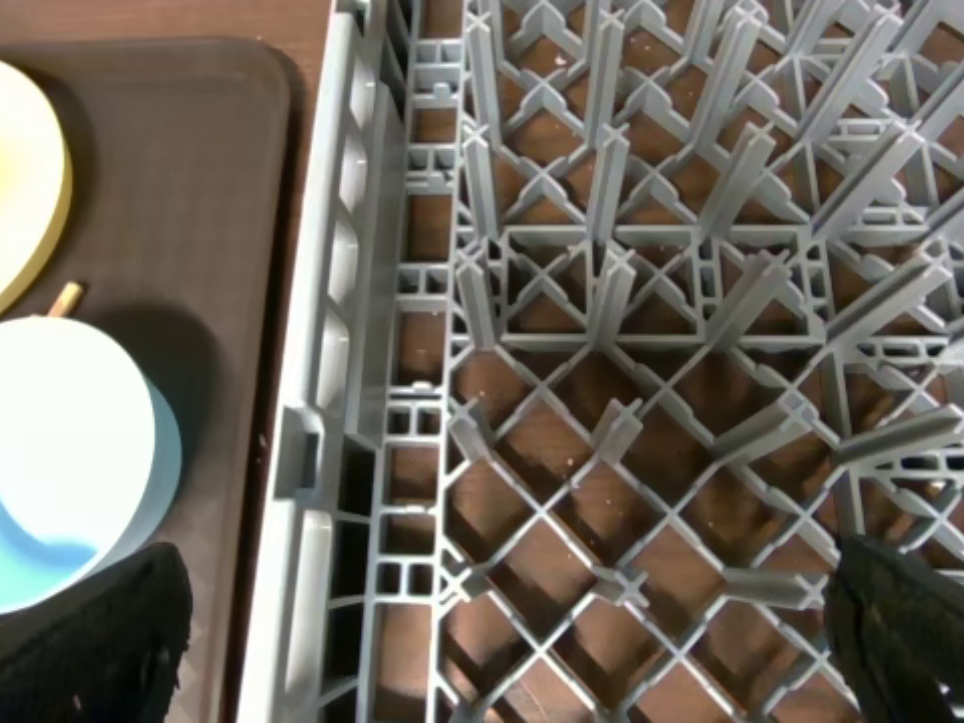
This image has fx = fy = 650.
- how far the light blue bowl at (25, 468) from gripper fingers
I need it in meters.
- The Euclidean distance from the gripper fingertips to the light blue bowl at (25, 468) is 0.301 m.
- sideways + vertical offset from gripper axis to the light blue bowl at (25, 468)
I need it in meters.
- The sideways and vertical offset from the gripper's axis to the light blue bowl at (25, 468) is 0.221 m to the left and 0.100 m down.
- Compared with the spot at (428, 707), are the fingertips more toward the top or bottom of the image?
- The fingertips are nearer the top of the image than the spot at (428, 707).
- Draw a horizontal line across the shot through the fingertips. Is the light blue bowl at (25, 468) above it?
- Yes.
